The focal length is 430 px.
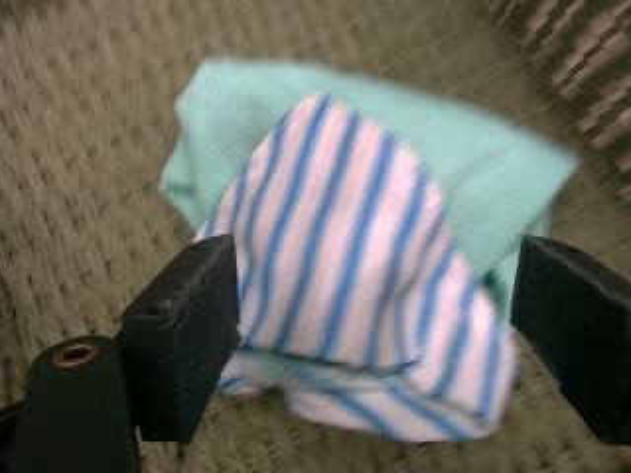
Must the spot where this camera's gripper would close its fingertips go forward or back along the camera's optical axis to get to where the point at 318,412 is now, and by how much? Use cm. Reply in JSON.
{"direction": "forward", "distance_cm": 3.2}

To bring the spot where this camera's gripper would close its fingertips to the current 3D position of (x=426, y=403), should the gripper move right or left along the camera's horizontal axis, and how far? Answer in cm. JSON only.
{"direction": "right", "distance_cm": 2.0}

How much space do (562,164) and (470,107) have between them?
0.173 ft

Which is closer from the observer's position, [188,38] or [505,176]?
[505,176]

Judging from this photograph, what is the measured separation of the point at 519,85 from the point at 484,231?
0.081 m

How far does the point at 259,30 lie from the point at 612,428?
0.205 meters

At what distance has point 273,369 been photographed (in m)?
0.145

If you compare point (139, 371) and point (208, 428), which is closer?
point (139, 371)

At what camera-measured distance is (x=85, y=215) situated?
0.194m

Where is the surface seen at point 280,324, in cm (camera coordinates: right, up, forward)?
(-1.1, -2.8, 13.9)

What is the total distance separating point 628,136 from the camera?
0.512ft

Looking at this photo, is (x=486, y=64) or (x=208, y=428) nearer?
(x=208, y=428)

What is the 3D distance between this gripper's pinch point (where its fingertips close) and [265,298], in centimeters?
4.2

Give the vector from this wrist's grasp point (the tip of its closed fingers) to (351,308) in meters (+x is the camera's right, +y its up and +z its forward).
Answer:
(-0.004, -0.015, 0.021)

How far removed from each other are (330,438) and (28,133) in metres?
0.191

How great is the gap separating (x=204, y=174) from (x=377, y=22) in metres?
0.110

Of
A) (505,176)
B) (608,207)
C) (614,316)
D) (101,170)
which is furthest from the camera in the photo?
(101,170)

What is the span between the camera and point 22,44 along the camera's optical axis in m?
0.213

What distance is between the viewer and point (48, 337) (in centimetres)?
18.3

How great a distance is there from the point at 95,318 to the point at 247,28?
14.8cm

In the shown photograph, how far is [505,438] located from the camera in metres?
0.163

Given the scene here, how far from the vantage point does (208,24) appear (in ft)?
0.685

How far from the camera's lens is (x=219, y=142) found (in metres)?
0.170

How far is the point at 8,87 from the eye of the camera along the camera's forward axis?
209 mm

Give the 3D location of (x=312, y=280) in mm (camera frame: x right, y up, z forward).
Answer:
(-1, -14, 136)

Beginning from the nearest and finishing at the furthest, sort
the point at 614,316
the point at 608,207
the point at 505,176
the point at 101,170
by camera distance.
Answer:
the point at 614,316, the point at 505,176, the point at 608,207, the point at 101,170

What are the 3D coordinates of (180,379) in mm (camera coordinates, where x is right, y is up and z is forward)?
(-22, -23, 71)
